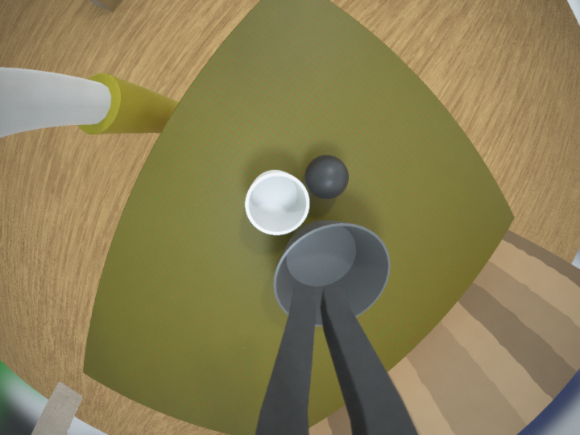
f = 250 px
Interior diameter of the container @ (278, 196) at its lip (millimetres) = 68
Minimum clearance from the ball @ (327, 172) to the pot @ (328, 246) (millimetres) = 29
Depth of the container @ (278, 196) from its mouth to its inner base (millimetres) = 51
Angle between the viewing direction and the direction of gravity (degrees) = 20
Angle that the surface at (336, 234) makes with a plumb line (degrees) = 90
